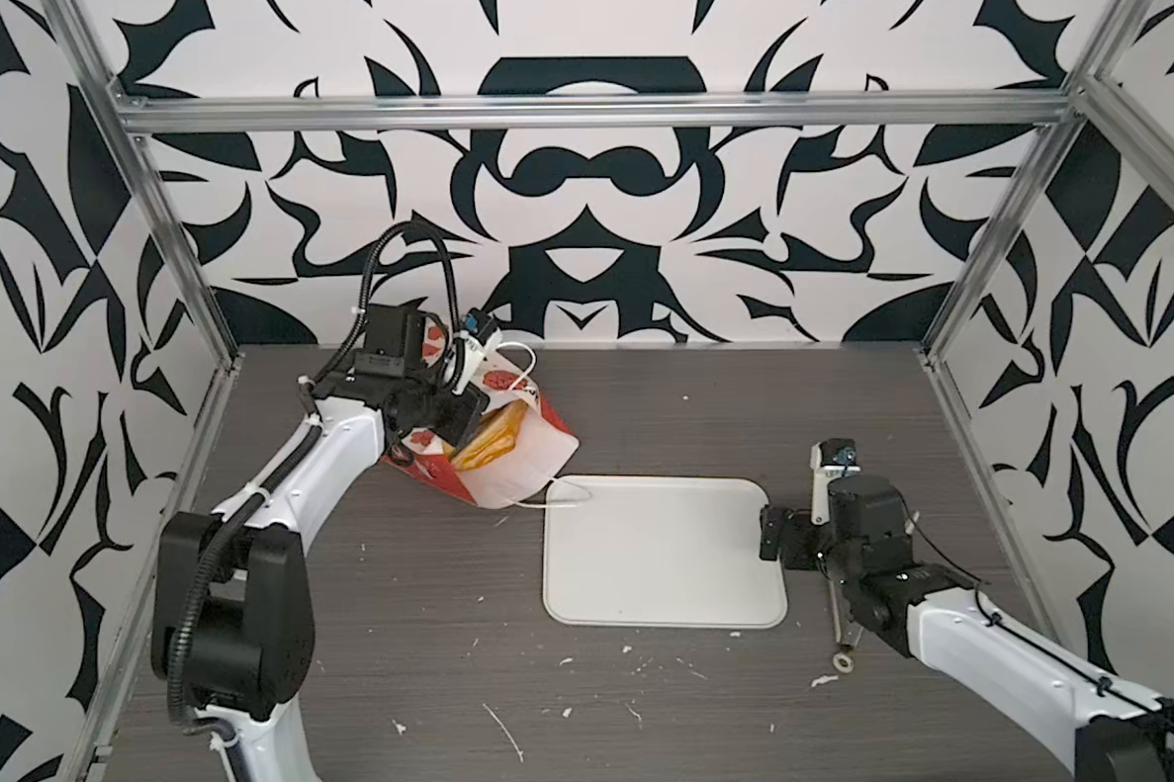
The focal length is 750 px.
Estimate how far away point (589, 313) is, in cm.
122.8
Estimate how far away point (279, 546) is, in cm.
49.4
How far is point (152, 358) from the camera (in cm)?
105.5
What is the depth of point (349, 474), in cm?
63.5
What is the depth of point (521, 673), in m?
0.900
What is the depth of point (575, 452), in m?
1.065
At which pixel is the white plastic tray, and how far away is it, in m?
(681, 555), 0.981 m
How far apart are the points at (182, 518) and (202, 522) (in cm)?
1.5
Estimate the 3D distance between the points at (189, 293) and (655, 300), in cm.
72.9
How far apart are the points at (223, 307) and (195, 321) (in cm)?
4.9
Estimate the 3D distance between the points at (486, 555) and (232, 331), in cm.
61.7
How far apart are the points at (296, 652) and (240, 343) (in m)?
0.874
